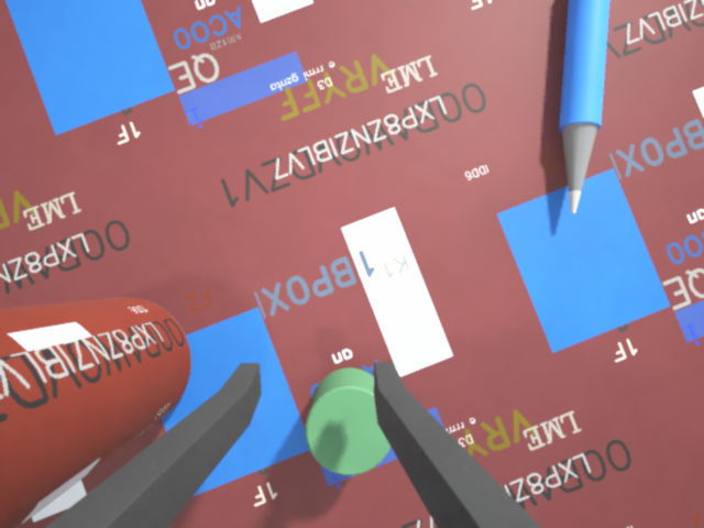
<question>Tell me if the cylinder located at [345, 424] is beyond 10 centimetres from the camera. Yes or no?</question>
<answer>yes</answer>
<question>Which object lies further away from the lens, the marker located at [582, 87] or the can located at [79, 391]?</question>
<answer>marker</answer>
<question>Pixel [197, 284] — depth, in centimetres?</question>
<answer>20.1</answer>
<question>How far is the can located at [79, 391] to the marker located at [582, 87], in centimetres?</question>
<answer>23.9</answer>
